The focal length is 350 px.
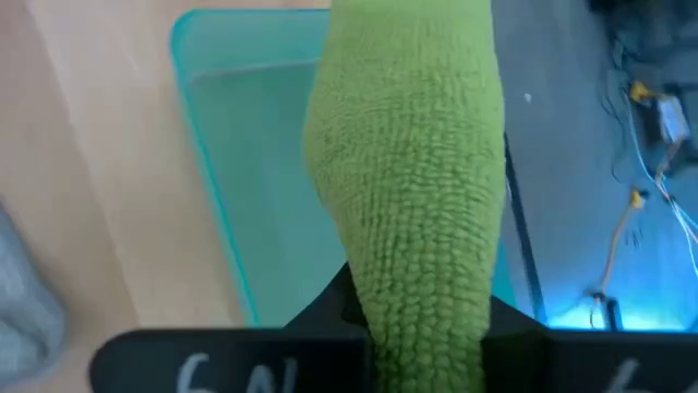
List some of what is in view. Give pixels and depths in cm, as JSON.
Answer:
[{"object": "rolled green towel", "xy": [409, 174], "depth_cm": 8.2}, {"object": "basket", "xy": [251, 207], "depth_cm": 24.0}]

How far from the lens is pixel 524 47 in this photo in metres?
1.801

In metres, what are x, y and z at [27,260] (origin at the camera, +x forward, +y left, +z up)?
(0.175, 0.161, -0.032)

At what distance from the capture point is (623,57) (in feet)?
7.752

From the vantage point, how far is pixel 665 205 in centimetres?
260.1

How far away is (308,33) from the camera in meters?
0.253

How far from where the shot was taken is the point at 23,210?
17.7 centimetres

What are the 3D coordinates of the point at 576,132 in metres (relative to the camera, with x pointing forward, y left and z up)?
(2.024, -1.312, 0.372)

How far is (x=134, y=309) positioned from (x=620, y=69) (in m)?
3.053

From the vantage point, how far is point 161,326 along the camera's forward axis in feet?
0.685

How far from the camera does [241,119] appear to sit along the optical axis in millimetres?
241

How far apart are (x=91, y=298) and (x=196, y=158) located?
0.097 m

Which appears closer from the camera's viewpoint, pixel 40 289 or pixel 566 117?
pixel 40 289

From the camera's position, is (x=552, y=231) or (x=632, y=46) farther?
(x=632, y=46)

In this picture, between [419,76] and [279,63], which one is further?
[279,63]

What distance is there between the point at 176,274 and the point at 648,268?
310.4cm

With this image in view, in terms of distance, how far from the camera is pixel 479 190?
3.13 inches

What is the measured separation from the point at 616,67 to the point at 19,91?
3032mm
